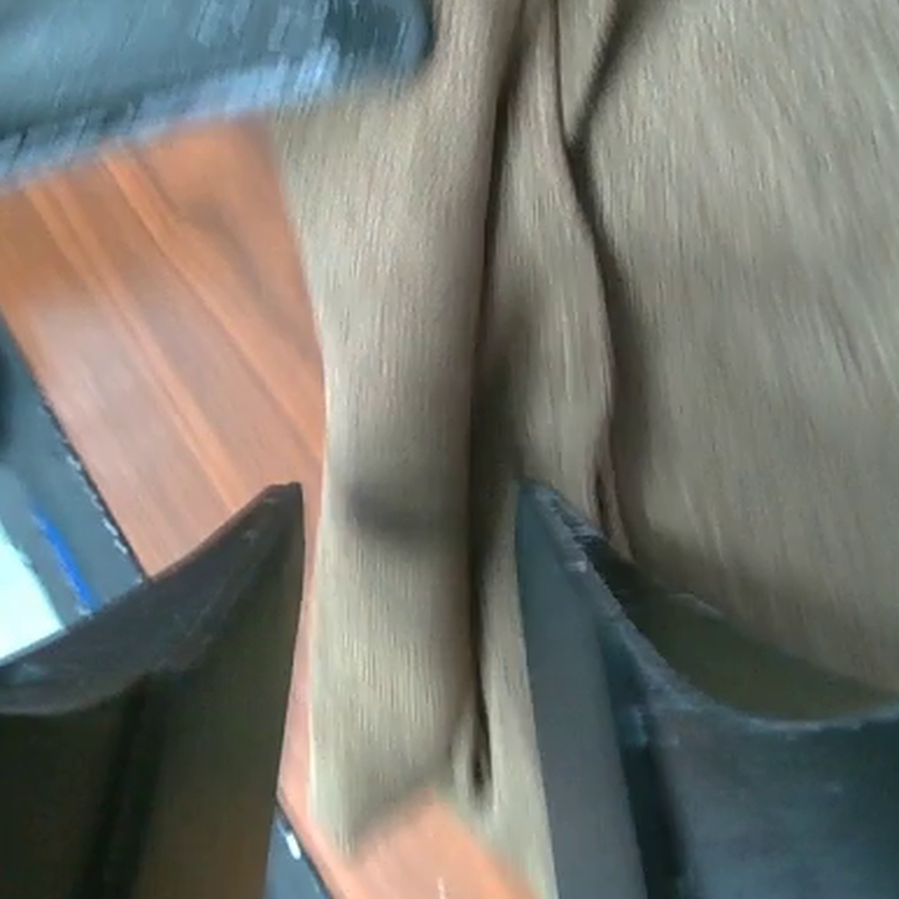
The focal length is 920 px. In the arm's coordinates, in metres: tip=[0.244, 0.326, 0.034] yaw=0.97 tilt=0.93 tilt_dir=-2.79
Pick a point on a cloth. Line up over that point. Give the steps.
Cloth: pixel (734, 238)
Where the gripper would land: (406, 502)
Gap right in the image ≈ 0.040 m
Gap up in the image ≈ 0.047 m
Image right, in the arm's axes = (cos(yaw), sin(yaw)) = (cos(0.97), sin(0.97)) = (0.565, 0.825)
Image up, in the arm's axes = (-sin(yaw), cos(yaw)) = (-0.825, 0.565)
Move = gap right * image right + gap up * image up = 0.040 * (0.565, 0.825) + 0.047 * (-0.825, 0.565) = (-0.016, 0.060) m
New position = tip + move = (0.244, 0.326) + (-0.016, 0.060) = (0.228, 0.386) m
Length of the move = sqrt((-0.016)^2 + 0.060^2) = 0.062 m
Lined up before moving (within 0.02 m)? 0.062 >= 0.02, so no
